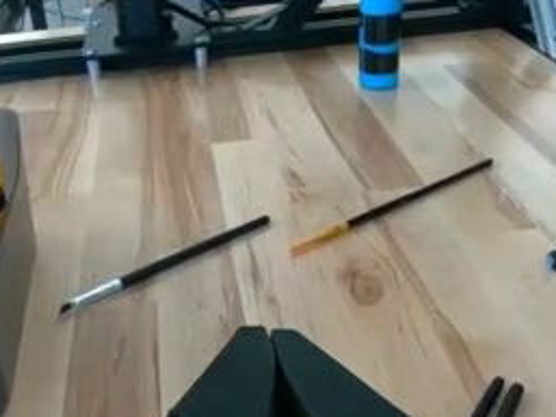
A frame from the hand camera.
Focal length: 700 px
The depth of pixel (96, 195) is 479 millimetres.
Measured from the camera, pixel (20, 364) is 329 millimetres away.
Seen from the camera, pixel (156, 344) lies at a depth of 340 millimetres.
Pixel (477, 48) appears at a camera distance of 708 millimetres.
